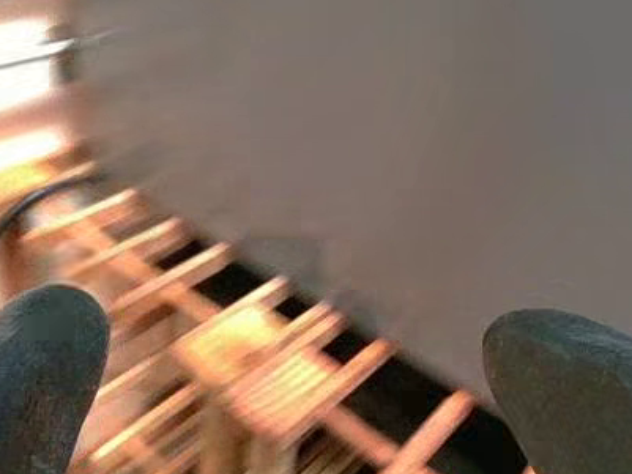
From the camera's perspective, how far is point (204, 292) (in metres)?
0.387

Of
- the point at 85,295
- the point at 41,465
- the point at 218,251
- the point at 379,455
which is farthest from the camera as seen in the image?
the point at 218,251

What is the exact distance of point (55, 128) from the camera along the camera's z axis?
1.436 feet

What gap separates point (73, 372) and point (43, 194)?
0.377 m

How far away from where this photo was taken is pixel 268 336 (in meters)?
0.326

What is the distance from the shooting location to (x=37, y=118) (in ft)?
1.386

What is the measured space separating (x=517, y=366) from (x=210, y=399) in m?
0.257

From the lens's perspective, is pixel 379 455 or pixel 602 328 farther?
pixel 379 455

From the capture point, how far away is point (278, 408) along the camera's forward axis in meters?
0.293

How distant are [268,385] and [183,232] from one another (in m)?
0.146

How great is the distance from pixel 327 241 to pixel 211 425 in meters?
0.120

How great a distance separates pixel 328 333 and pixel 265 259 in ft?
0.205

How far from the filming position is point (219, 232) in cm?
39.5

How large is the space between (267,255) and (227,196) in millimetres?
42

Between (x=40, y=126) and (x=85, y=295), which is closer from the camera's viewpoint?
(x=85, y=295)

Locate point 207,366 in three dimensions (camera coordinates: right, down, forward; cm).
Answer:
(-5.4, 6.4, 31.2)

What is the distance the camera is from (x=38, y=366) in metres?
0.070

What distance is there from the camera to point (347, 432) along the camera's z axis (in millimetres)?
300

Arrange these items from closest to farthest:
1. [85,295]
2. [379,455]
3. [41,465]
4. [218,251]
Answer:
[41,465]
[85,295]
[379,455]
[218,251]

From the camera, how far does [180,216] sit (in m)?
0.414

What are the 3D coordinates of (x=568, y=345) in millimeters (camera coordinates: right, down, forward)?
(32, 14, 85)

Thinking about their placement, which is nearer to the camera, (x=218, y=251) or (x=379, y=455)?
(x=379, y=455)

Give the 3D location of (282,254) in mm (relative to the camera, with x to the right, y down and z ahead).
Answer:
(-19, 10, 363)
